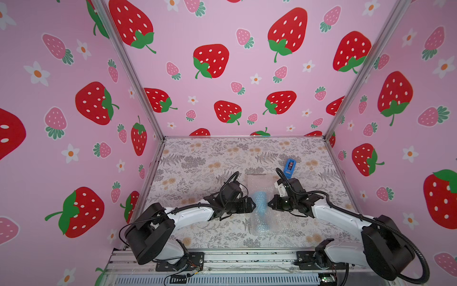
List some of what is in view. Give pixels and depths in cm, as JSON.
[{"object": "aluminium rail frame", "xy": [229, 260], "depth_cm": 77.0}]
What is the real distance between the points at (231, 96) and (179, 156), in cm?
50.7
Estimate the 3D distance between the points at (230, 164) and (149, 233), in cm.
67.7
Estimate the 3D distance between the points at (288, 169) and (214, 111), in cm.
58.7
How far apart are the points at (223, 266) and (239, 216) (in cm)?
22.6
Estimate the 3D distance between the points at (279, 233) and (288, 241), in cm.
4.9
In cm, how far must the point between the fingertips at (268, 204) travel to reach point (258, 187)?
9.4
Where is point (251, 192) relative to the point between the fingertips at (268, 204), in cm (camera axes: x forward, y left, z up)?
2.0, 8.3, 5.6
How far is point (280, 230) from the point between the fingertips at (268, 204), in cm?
13.0
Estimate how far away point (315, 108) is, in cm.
110.1
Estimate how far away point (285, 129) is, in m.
1.23
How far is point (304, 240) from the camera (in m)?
0.81
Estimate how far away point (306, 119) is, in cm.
116.0
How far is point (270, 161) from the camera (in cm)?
110.4
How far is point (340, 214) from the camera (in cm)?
52.7
